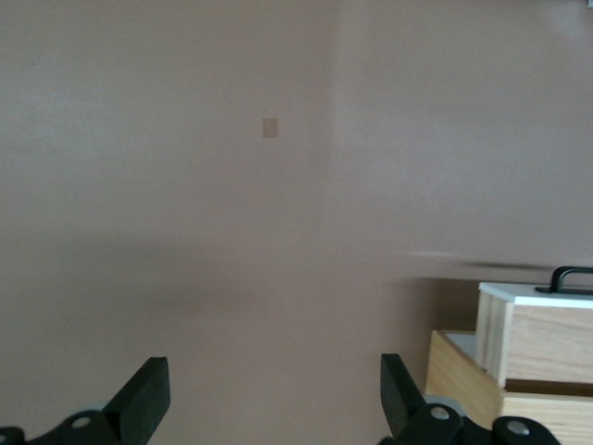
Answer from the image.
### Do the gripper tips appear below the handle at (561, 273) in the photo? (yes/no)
Yes.

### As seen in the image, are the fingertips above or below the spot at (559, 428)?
In the image, the fingertips are above the spot at (559, 428).

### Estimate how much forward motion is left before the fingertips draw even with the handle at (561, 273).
About 272 mm along the axis.

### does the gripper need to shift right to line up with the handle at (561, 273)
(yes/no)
Yes.

